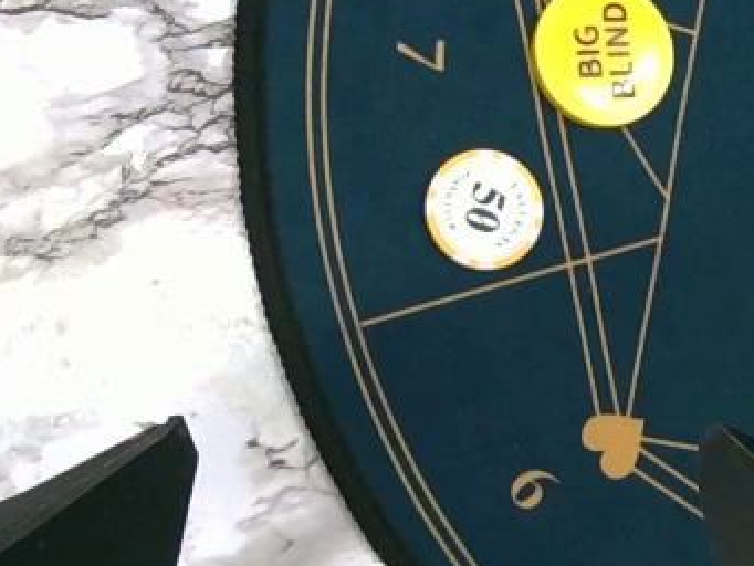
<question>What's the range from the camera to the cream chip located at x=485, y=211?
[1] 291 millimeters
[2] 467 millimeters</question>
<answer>[1] 291 millimeters</answer>
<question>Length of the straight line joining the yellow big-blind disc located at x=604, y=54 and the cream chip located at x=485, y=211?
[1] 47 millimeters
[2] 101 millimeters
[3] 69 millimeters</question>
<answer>[3] 69 millimeters</answer>
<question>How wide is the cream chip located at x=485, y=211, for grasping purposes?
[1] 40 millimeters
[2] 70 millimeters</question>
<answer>[1] 40 millimeters</answer>
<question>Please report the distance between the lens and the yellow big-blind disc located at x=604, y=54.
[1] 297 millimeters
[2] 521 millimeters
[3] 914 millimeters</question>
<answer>[1] 297 millimeters</answer>
